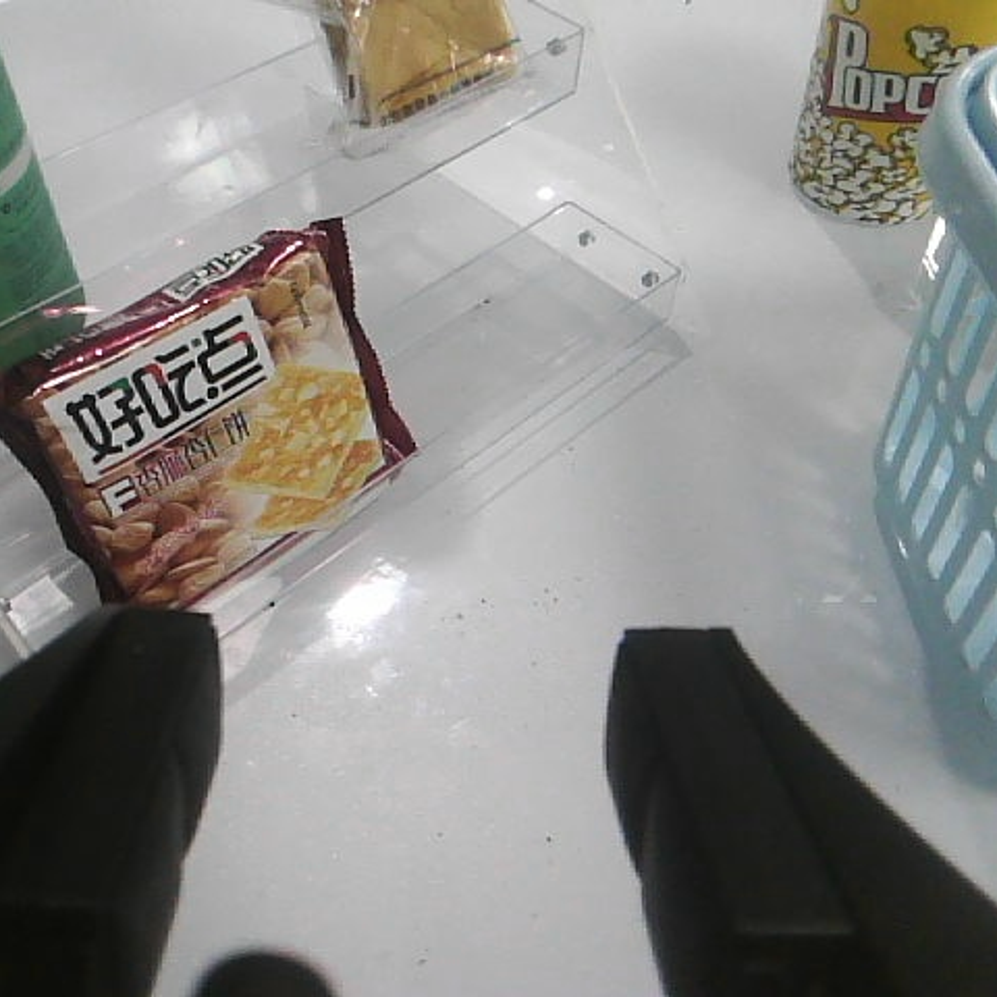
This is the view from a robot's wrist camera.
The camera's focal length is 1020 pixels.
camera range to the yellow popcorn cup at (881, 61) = 506 millimetres
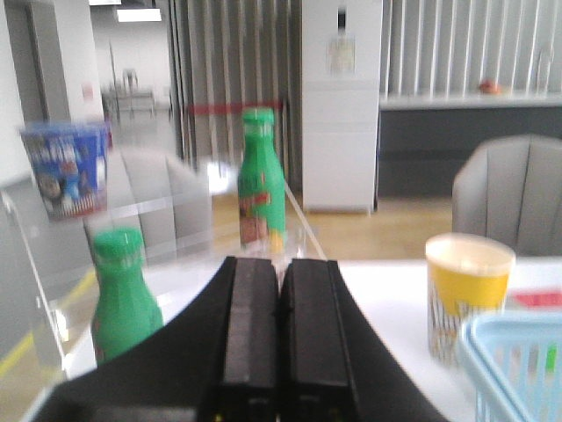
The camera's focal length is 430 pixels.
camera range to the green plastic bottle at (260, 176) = 554 millimetres
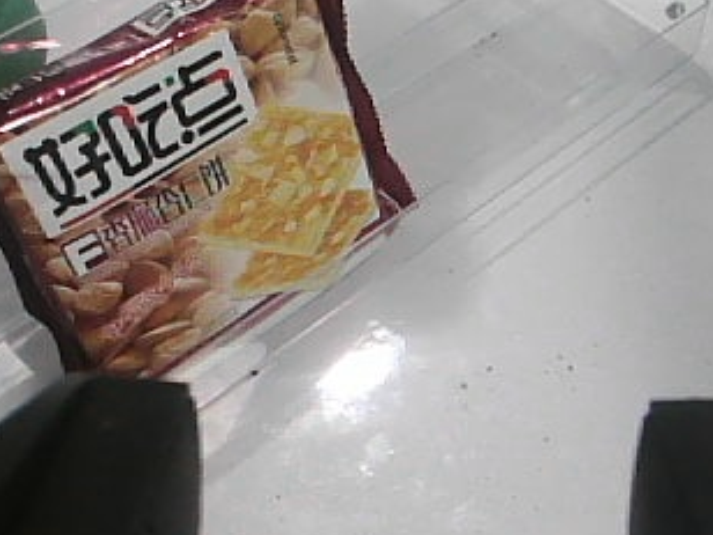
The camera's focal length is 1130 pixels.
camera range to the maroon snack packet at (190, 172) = 373 millimetres
